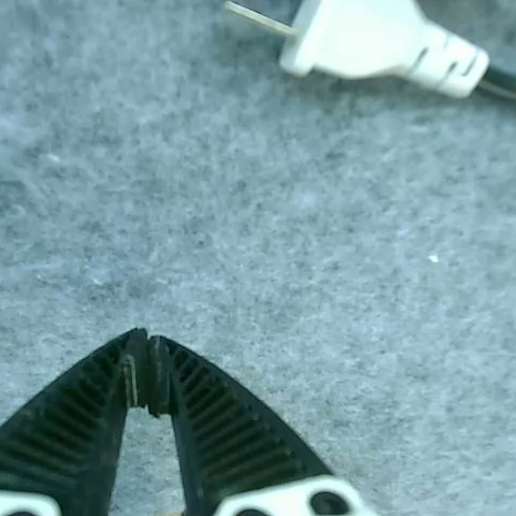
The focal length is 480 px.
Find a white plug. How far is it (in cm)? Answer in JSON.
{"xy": [343, 38], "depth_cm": 8.8}
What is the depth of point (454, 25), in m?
0.10
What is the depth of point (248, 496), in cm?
7.5
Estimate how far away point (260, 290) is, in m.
0.12
